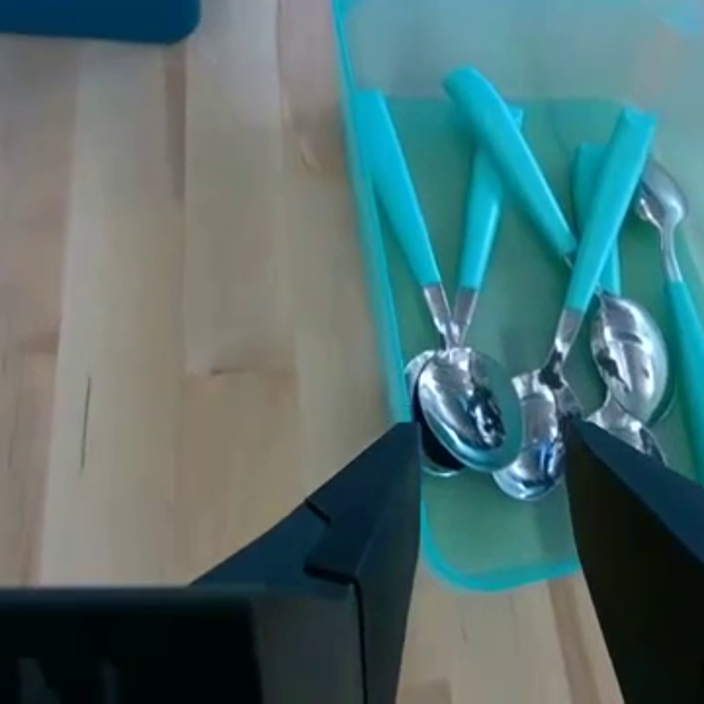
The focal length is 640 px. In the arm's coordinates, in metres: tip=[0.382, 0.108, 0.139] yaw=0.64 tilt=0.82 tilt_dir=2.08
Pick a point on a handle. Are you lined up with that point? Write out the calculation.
Handle: pixel (384, 155)
Spot straight below the gripper: (425, 568)
Error right in the image ~ -0.024 m
Error up in the image ~ 0.177 m
Image right, in the arm's axes = (cos(yaw), sin(yaw)) = (cos(0.64), sin(0.64)) = (0.802, 0.597)
Image up, in the arm's axes = (-sin(yaw), cos(yaw)) = (-0.597, 0.802)
Move = error right * image right + error up * image up = -0.024 * (0.802, 0.597) + 0.177 * (-0.597, 0.802) = (-0.125, 0.128) m
New position = tip + move = (0.382, 0.108) + (-0.125, 0.128) = (0.257, 0.236) m
Distance to move = sqrt((-0.125)**2 + 0.128**2) = 0.179 m
Lined up (within 0.02 m)? 0.179 >= 0.02, so no
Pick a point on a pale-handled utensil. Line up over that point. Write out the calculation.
Pale-handled utensil: pixel (661, 204)
Spot straight below the gripper: (425, 568)
Error right in the image ~ 0.114 m
Error up in the image ~ 0.171 m
Image right, in the arm's axes = (cos(yaw), sin(yaw)) = (cos(0.64), sin(0.64)) = (0.802, 0.597)
Image up, in the arm's axes = (-sin(yaw), cos(yaw)) = (-0.597, 0.802)
Move = error right * image right + error up * image up = 0.114 * (0.802, 0.597) + 0.171 * (-0.597, 0.802) = (-0.011, 0.205) m
New position = tip + move = (0.382, 0.108) + (-0.011, 0.205) = (0.371, 0.313) m
Distance to move = sqrt((-0.011)**2 + 0.205**2) = 0.205 m
Lined up to begin with (within 0.02 m)? 0.205 >= 0.02, so no
